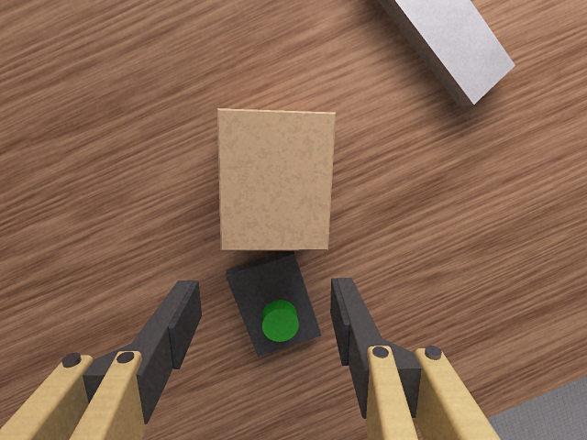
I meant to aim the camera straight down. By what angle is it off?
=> 16 degrees
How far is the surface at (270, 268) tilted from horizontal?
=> 1 degree
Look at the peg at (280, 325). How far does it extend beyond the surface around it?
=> 0.5 inches
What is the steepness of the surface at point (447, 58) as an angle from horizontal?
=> 1 degree
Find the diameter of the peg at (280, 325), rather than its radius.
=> 0.9 inches
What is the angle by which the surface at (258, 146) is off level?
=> 0 degrees
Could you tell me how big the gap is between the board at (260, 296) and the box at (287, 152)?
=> 0.6 inches
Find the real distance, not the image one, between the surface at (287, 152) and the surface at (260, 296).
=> 4.1 inches
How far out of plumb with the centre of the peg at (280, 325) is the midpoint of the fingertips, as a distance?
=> 2.0 inches
